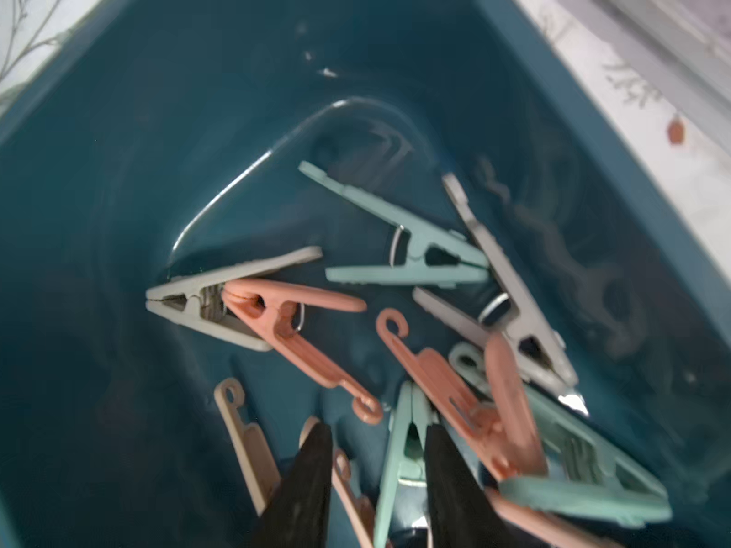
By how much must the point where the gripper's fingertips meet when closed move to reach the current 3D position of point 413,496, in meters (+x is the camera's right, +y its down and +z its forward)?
(0.015, 0.034, 0.027)

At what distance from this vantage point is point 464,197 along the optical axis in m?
0.107

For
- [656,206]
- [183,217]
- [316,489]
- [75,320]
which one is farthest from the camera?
[183,217]

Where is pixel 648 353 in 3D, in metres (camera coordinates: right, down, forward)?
(0.068, 0.018, 0.070)

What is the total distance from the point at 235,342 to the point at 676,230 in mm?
134

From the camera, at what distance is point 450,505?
0.217 ft

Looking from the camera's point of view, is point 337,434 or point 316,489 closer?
point 316,489

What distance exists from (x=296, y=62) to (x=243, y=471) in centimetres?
14.2

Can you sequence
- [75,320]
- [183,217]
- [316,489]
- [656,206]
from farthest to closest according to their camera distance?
[183,217] → [75,320] → [316,489] → [656,206]

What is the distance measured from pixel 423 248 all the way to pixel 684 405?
76mm

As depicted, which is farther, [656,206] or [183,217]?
[183,217]

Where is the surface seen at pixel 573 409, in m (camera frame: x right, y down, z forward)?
(0.074, 0.045, 0.106)

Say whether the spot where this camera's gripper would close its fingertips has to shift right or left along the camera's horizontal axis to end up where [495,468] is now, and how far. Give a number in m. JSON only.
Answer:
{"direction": "right", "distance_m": 0.039}

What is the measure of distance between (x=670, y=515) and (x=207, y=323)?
0.172 m

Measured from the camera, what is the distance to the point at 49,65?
3.04 inches

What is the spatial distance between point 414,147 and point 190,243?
10.4 centimetres

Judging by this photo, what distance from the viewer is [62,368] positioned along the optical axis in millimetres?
106

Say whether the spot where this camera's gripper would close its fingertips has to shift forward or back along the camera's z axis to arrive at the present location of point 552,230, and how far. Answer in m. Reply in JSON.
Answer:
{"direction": "back", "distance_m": 0.018}

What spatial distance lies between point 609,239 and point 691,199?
7.6cm

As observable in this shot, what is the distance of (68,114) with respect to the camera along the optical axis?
0.277 feet

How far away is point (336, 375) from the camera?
0.123 metres

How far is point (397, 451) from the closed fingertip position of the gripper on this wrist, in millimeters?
20

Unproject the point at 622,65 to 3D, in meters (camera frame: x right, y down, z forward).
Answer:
(0.091, -0.069, 0.103)

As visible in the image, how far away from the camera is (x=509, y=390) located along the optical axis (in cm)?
9.0

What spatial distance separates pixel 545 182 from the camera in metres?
0.068

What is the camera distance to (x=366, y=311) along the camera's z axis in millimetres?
125
